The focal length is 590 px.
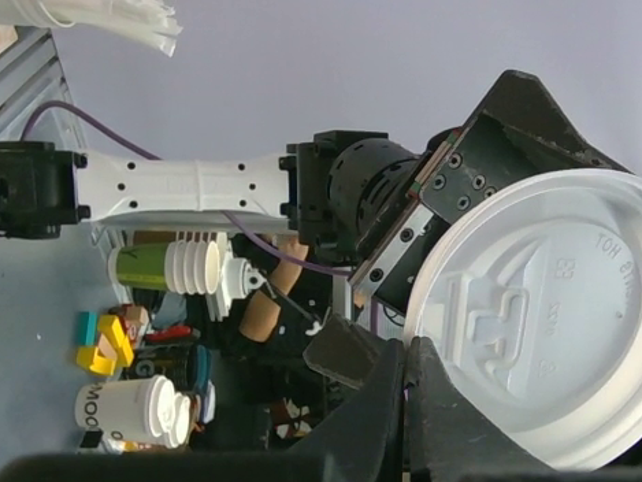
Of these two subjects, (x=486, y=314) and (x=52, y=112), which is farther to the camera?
(x=52, y=112)

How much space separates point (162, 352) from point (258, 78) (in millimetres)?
520

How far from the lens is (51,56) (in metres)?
0.845

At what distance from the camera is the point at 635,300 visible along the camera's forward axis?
0.552ft

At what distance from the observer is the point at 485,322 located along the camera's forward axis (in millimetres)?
165

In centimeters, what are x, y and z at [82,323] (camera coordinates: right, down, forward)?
(-34.7, 12.4, 92.5)

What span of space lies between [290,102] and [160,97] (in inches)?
7.17

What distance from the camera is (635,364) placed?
168 mm

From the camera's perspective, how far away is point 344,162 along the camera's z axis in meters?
0.341

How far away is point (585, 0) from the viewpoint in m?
0.746

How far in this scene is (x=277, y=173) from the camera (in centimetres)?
61.1

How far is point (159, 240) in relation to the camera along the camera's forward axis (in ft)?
3.470

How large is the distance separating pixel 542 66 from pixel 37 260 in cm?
72.0

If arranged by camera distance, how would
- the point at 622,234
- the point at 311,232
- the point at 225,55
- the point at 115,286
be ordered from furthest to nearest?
1. the point at 115,286
2. the point at 225,55
3. the point at 311,232
4. the point at 622,234

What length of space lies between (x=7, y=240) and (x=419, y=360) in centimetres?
73.1

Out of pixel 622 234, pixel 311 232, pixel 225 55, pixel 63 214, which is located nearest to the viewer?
pixel 622 234

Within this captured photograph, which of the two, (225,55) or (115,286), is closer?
(225,55)

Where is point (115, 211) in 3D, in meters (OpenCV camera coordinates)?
(-0.191, -0.027, 0.594)

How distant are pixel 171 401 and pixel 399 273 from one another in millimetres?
765

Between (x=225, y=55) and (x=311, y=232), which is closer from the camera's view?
(x=311, y=232)

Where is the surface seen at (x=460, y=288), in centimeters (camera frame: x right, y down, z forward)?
(3.9, 1.3, 16.2)

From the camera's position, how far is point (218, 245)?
42.11 inches

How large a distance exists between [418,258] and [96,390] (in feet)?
2.561
